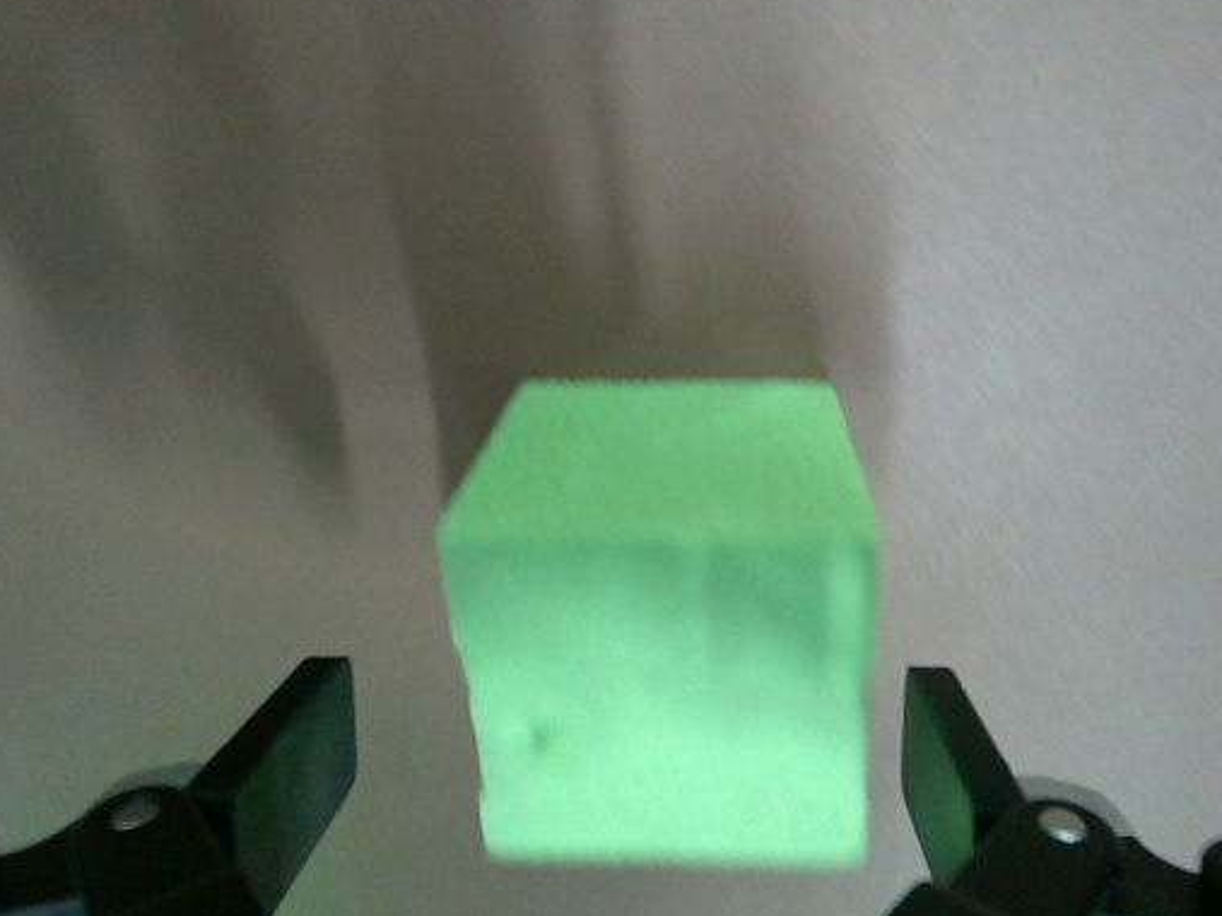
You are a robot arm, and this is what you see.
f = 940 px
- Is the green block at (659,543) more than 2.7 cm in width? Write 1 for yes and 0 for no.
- 1
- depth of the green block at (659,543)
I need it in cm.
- Estimated at 12.7 cm.
